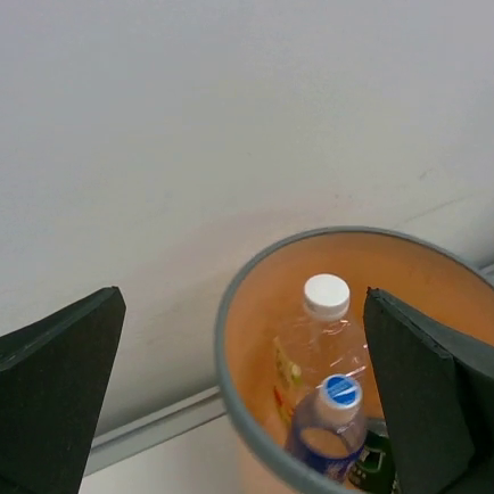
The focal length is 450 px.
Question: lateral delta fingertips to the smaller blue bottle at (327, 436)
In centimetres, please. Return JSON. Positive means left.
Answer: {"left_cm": -5.6}

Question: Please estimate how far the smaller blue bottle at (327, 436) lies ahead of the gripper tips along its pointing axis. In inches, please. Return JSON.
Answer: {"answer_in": 0.7}

